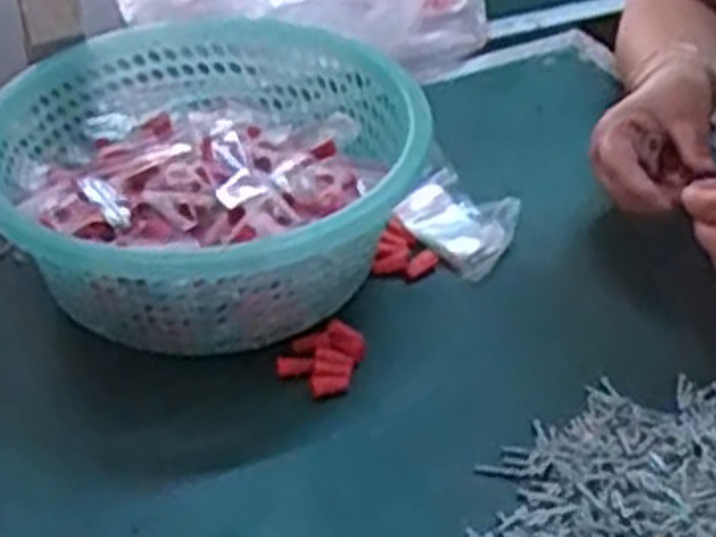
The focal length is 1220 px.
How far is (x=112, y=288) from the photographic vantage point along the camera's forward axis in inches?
26.30

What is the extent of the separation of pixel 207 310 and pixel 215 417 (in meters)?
0.06

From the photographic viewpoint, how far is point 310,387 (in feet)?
2.28

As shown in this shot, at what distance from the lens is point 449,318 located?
0.76 metres

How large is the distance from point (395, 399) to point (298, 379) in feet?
0.18

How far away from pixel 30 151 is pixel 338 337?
0.25m

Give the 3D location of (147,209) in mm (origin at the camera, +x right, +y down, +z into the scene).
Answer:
(-121, -34, 695)

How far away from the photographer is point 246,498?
638 mm

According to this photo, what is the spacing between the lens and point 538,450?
663mm

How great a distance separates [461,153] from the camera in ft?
2.81

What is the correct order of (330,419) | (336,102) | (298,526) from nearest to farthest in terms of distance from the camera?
(298,526)
(330,419)
(336,102)

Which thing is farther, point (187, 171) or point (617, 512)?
point (187, 171)

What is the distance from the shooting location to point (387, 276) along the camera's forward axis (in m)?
0.79

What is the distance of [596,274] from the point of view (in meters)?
0.79

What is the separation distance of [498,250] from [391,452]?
0.19 meters

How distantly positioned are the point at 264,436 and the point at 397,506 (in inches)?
3.48

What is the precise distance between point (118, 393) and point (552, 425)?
0.806 feet

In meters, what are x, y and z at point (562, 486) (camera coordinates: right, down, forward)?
(0.106, 0.114, 0.642)

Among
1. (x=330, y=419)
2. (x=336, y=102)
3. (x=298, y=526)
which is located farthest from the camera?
(x=336, y=102)

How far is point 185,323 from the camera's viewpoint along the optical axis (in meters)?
0.69

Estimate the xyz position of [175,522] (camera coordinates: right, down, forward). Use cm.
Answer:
(-9.5, 13.3, 62.7)

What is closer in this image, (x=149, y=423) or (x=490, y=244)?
(x=149, y=423)

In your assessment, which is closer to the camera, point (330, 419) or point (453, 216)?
point (330, 419)
